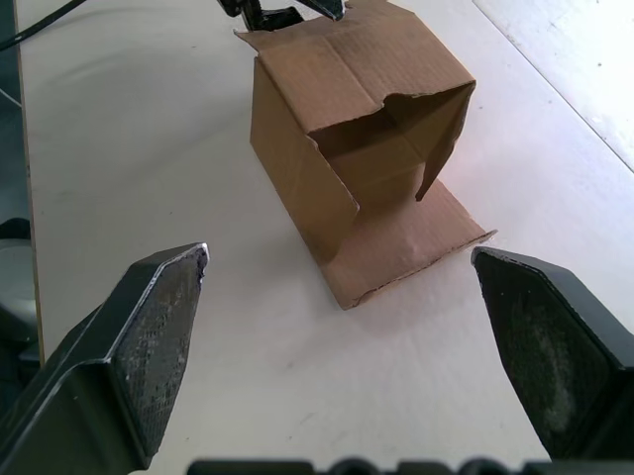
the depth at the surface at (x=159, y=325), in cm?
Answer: 7.3 cm
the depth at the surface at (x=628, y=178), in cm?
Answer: 24.7 cm
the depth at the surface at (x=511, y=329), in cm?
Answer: 8.5 cm
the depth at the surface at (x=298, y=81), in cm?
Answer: 18.5 cm
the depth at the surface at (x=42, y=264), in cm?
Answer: 19.7 cm
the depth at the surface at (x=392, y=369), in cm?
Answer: 18.7 cm
